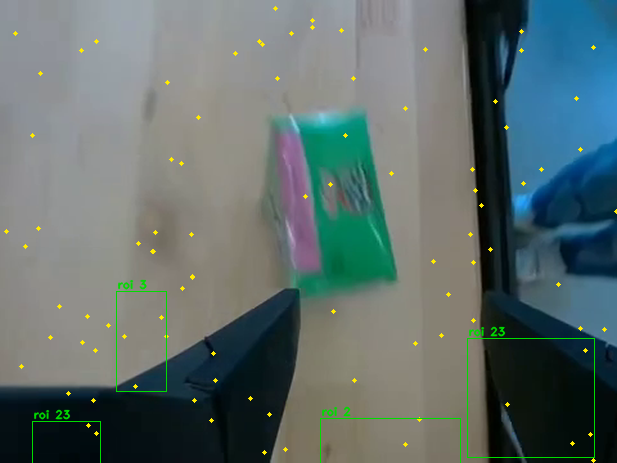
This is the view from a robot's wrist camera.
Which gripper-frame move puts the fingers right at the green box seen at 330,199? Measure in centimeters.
1.8 centimetres to the left; 1.5 centimetres up; 5.2 centimetres forward
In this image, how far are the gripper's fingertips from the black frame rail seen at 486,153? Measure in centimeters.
24.8 centimetres
